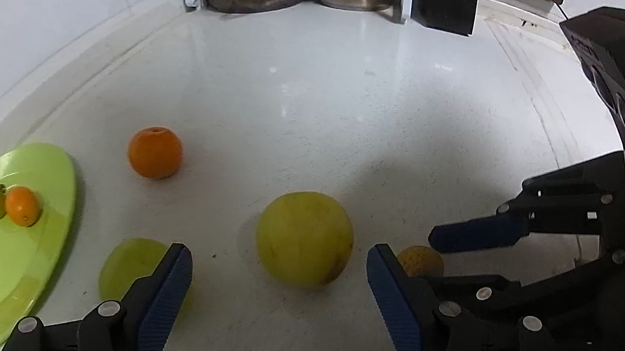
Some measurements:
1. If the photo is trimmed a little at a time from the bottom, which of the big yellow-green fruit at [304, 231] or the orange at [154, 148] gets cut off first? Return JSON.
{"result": "the big yellow-green fruit"}
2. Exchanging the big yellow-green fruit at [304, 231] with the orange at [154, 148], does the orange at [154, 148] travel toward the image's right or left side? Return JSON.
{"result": "right"}
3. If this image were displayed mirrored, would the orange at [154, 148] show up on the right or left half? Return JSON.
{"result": "right"}
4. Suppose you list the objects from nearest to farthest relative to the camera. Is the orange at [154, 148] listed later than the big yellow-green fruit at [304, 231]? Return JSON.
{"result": "yes"}
